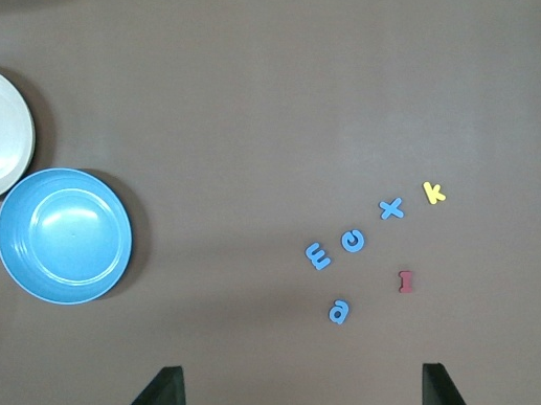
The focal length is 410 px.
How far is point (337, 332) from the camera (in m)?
0.603
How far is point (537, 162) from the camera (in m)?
0.575
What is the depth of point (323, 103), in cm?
57.8
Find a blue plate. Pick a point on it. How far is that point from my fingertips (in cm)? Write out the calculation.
Where the fingertips would meet: at (303, 371), depth ≈ 16.4 cm
Blue plate: at (65, 234), depth ≈ 59.9 cm
Ahead = object depth - fingertip depth = 59.9 - 16.4 = 43.5 cm
Right of the fingertips ≈ -38.5 cm
Down from the fingertips ≈ -4.3 cm
Straight-line distance = √(ahead² + right² + down²) = √(43.5² + (-38.5)² + (-4.3)²) = 58.2 cm
